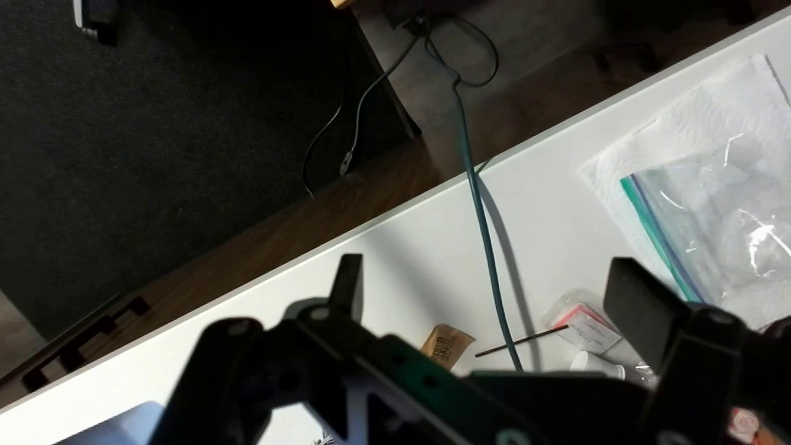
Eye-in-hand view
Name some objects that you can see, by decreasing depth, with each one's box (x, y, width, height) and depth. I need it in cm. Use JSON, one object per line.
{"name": "brown paper packet", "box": [420, 324, 55, 46], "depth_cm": 56.9}
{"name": "small clear plastic bag", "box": [542, 289, 79, 66], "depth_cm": 53.4}
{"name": "clear plastic zip bag", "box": [621, 134, 170, 192], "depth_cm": 47.5}
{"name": "white paper towel", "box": [580, 55, 211, 270], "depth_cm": 43.6}

